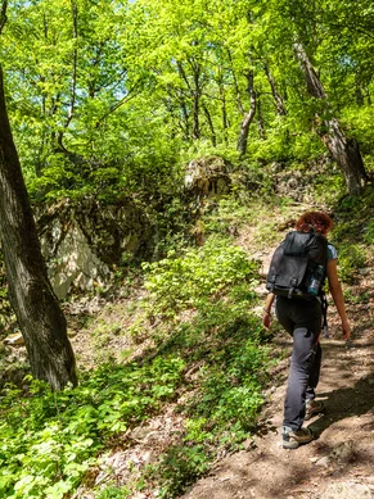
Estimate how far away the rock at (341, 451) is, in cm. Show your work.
Opposite edges: (330, 451), (355, 451)
Real size ≈ 20.3 cm
Apparent size = 355 - 330 = 25 px
Focal length ≈ 390 px
Depth = focal length * real size / apparent size = 390 * 20.3 / 25 = 316.7 cm
